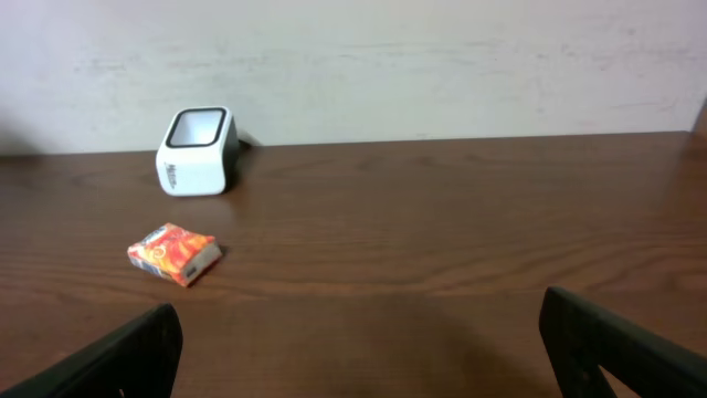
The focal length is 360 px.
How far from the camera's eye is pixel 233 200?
469 millimetres

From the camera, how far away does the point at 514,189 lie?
0.46m

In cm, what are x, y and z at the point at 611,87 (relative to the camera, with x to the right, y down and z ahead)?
(41.1, -17.2, 55.8)

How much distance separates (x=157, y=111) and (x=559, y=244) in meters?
0.61

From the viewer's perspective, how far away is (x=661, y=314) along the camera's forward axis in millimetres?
286

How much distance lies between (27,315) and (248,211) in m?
0.22

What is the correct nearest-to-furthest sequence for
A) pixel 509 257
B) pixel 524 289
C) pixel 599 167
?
pixel 524 289, pixel 509 257, pixel 599 167

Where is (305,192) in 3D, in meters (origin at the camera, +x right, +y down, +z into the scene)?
(-0.059, -0.006, 0.478)

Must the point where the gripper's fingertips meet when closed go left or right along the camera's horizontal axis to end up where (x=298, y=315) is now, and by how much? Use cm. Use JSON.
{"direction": "left", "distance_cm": 4.3}

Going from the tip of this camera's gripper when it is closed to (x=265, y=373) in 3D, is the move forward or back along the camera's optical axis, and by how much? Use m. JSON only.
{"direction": "forward", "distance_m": 0.165}

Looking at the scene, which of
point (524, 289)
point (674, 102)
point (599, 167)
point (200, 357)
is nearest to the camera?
point (200, 357)

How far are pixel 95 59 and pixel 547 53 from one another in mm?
691

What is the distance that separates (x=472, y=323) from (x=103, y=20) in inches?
24.83

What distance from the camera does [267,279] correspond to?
34.3cm

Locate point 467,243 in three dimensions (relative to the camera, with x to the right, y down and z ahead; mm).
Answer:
(122, 48, 373)

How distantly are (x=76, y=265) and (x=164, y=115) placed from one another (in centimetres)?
30.5

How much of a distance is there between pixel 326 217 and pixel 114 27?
43.4 cm

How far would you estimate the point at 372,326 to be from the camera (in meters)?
0.29

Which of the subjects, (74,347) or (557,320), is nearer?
(557,320)

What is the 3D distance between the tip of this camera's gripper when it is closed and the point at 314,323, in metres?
0.21

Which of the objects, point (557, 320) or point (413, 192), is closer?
point (557, 320)

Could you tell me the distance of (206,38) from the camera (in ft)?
1.74

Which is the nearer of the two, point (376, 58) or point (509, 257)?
point (509, 257)

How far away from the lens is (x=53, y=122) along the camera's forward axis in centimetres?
60.5

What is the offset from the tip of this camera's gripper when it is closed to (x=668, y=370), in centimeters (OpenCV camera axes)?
(5.2, -0.7, -3.7)

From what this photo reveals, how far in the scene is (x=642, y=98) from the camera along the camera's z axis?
1.857 feet

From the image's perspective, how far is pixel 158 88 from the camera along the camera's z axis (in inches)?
22.48
